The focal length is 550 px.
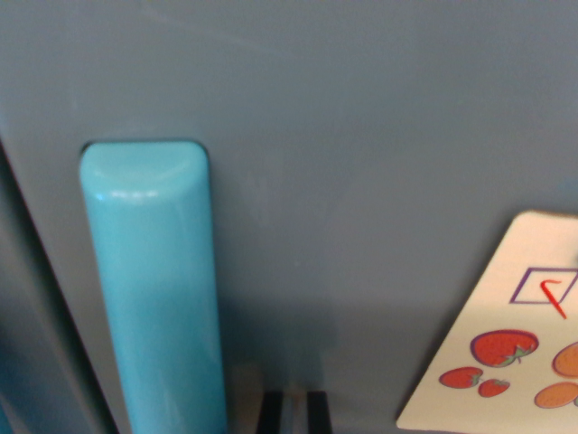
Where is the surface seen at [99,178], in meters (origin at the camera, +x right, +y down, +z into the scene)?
(-0.029, -0.007, 0.085)

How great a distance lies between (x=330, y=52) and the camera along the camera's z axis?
84 mm

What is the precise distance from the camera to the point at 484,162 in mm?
96

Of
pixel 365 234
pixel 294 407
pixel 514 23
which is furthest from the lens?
pixel 294 407

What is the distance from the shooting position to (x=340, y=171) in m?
0.097

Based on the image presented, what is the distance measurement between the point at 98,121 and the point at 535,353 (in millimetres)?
105

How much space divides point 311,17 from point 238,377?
0.278ft

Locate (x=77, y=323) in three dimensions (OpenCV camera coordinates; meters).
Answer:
(-0.046, 0.021, 0.119)

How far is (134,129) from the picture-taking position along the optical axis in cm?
9.1

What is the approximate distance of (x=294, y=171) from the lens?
0.317 ft

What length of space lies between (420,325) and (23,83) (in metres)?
0.090

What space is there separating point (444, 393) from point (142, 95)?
0.329 ft

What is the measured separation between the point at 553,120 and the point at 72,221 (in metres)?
0.085

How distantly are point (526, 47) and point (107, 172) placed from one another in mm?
67

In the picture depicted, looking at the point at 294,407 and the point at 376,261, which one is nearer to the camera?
the point at 376,261

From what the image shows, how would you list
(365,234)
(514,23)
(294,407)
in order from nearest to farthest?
(514,23) < (365,234) < (294,407)

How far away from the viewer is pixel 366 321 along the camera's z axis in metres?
0.120

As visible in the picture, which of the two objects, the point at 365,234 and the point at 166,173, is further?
the point at 365,234

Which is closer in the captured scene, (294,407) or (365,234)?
(365,234)

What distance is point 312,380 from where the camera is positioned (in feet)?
0.436

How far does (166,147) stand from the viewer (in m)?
0.090

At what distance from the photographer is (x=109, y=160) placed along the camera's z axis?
87 millimetres

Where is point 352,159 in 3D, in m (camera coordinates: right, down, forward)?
(0.010, -0.011, 0.095)
